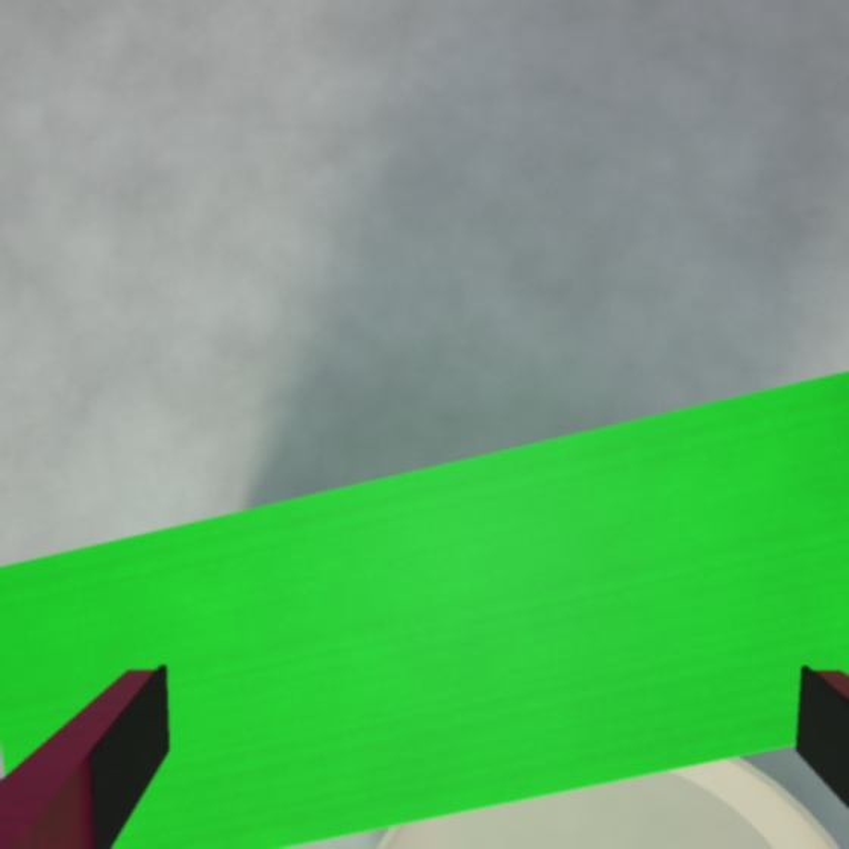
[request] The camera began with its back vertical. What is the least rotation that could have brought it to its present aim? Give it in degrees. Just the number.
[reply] 81
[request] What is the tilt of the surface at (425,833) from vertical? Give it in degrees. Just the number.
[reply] 60
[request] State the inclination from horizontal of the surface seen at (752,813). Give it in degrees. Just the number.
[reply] 28
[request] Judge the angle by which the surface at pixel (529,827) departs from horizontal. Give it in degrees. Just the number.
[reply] 0
